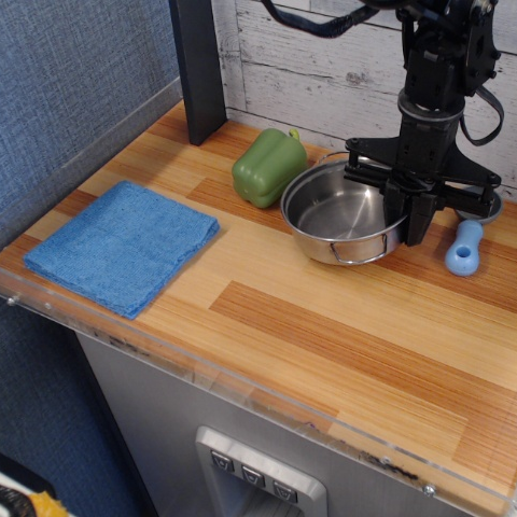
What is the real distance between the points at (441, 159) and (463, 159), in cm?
2.7
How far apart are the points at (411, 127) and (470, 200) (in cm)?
6.6
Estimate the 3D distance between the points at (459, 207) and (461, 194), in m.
0.009
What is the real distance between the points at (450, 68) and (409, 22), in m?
0.04
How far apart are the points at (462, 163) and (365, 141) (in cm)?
6.6
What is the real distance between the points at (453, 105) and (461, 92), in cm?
1.2
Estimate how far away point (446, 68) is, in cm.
36.2
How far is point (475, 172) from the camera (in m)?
0.42
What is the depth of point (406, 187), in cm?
44.1
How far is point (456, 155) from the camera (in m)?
0.43
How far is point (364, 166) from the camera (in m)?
0.45
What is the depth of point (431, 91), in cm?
37.7
